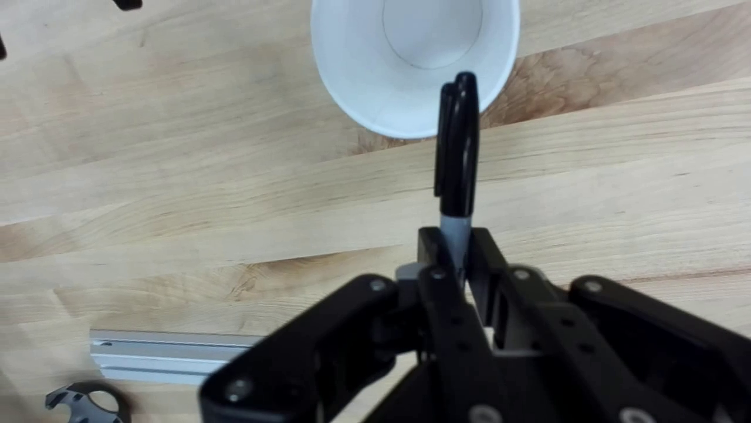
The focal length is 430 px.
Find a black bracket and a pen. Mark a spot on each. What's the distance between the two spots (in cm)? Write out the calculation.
Black bracket: pixel (97, 405), depth: about 54.9 cm
Pen: pixel (460, 153), depth: about 14.9 cm
Difference across the image: about 46.9 cm
Depth difference = 54.9 - 14.9 = 40.0 cm
Distance = sqrt(difference across the image^2 + depth difference^2) = sqrt(46.9^2 + 40.0^2) = 61.6 cm
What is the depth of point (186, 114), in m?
0.34
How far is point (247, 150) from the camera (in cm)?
34.7
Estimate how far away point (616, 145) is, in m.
0.29
